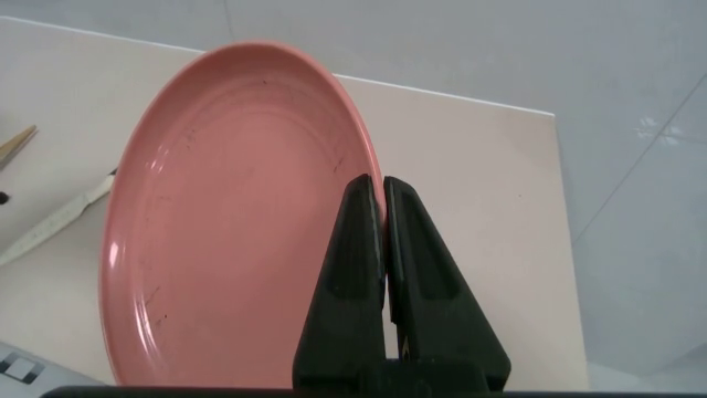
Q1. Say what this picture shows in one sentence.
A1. A black two-fingered gripper holds a pink oval-looking plate by its rim above a pale flat surface.

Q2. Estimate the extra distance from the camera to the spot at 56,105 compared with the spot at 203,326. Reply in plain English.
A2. In this image, the spot at 56,105 is behind the spot at 203,326 by roughly 43.4cm.

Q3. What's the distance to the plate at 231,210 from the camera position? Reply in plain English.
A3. The camera sees the plate at 231,210 at a depth of 18.5cm.

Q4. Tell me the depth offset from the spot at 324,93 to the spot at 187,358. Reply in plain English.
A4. The distance from the camera to the spot at 187,358 exceeds that to the spot at 324,93 by 2.9cm.

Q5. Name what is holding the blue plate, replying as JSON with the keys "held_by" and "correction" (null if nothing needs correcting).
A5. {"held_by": "the black gripper fingers", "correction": "The plate is pink, not blue."}

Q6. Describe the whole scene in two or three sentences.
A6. A pink plate is tilted towards the camera, its right rim pinched between two black gripper fingers. Beneath it is a pale beige board or tabletop, with a light-coloured knife-like utensil and a pointed, tan-coloured item partly in view on the left. Shiny grey floor tiles are visible beyond the surface, and part of a white strip with a black-and-white checked pattern is at the lower left.

